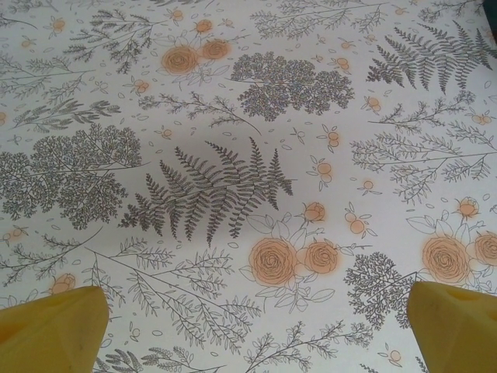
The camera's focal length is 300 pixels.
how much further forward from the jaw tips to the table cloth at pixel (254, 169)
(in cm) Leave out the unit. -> 19.5
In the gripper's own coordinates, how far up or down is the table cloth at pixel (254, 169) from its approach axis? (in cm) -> down 3.8
